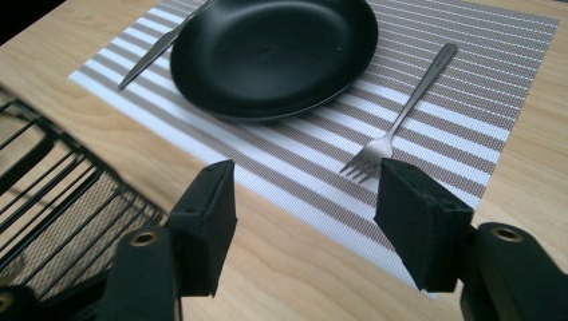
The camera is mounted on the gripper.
The range from the camera to the fork @ (402, 111) is 25.1 centimetres.
The camera is separated from point (279, 64) by 29.8 centimetres.
Comparing how far point (281, 90) and point (415, 306) are from the camera, the nearer is point (415, 306).
distance from point (448, 126) to the fork @ (402, 111) is roughly 3.8 centimetres
Weighing point (277, 66) against point (448, 126) for camera distance, the nearer is point (448, 126).
As the crow flies, point (415, 306) to point (277, 66) is 23.9 centimetres.
Seen from the camera, point (565, 174) lies at a depth of 21.0 centimetres.
Along the camera's viewing axis, point (460, 189) is 21.6 centimetres out.
